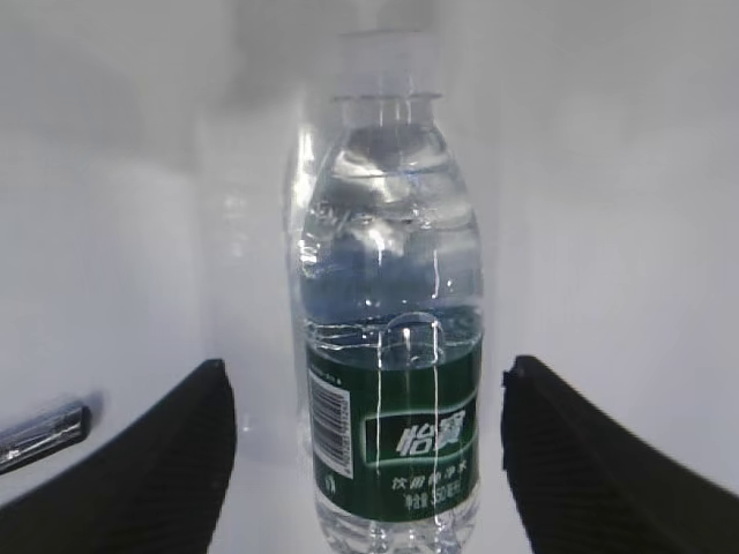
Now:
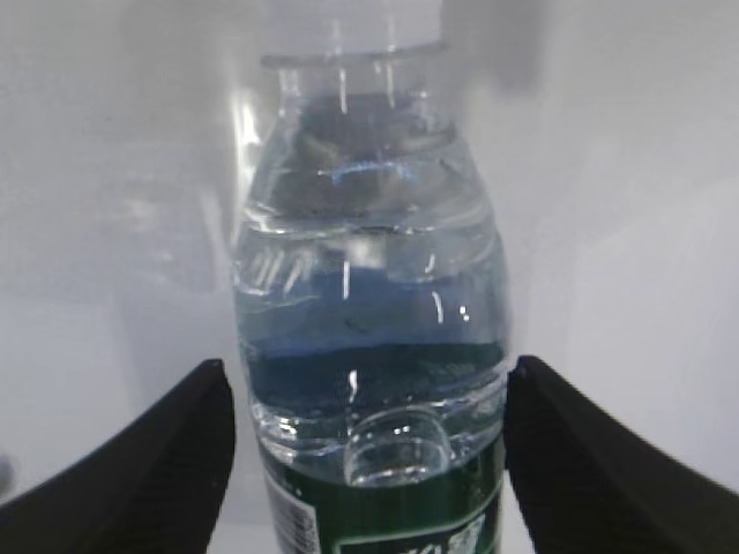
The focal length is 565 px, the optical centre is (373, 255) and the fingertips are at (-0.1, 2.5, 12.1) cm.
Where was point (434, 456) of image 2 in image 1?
[430, 352]
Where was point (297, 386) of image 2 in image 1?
[341, 303]
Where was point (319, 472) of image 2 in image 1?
[354, 361]
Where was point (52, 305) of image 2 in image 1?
[157, 266]
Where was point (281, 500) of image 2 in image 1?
[323, 393]
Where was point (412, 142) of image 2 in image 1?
[422, 157]
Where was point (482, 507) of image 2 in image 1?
[462, 403]
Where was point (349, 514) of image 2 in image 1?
[372, 393]
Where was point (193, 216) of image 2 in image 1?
[266, 209]
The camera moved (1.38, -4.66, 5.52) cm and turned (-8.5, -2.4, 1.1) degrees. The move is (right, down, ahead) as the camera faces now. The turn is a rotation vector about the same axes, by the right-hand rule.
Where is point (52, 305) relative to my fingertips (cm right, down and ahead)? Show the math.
In image 1: (157, 266)
Lens distortion: small
With the camera's turn undone = (157, 266) rotated by (8.5, 2.4, -1.1) degrees = (182, 186)
Disparity in x = 182 - 52 = 130 px
Pixels from centre = 182 - 373 = -191 px
Depth = (focal length * move right - pixels from centre * move ahead) / disparity = (565 * 1.38 - (-191) * 5.52) / 130 = (779.7 - (-1054.32)) / 130 = 1834.02 / 130 = 14.1 cm
Right of the camera = (x - centre x) * depth / focal length = (52 - 373) * 14.1 / 565 = -8.0 cm
Down from the camera = (y - centre y) * depth / focal length = (305 - 255) * 14.1 / 565 = 1.2 cm
From the fingertips = (right, down, depth) - fingertips = (-8.0, 1.2, 14.1) - (-0.1, 2.5, 12.1) = (-7.9, -1.3, 2.0) cm
Between the fingers? no
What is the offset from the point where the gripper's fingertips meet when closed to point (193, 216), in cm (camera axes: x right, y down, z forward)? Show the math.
In image 1: (266, 209)
Lens distortion: small
With the camera's turn undone = (266, 209) rotated by (8.5, 2.4, -1.1) degrees = (287, 125)
Disparity in x = 287 - 193 = 94 px
Pixels from centre = 287 - 373 = -86 px
Depth = (focal length * move right - pixels from centre * move ahead) / disparity = (565 * 1.38 - (-86) * 5.52) / 94 = (779.7 - (-474.72)) / 94 = 1254.42 / 94 = 13.3 cm
Right of the camera = (x - centre x) * depth / focal length = (193 - 373) * 13.3 / 565 = -4.2 cm
Down from the camera = (y - centre y) * depth / focal length = (216 - 255) * 13.3 / 565 = -0.9 cm
From the fingertips = (right, down, depth) - fingertips = (-4.2, -0.9, 13.3) - (-0.1, 2.5, 12.1) = (-4.1, -3.4, 1.2) cm
Between the fingers? no
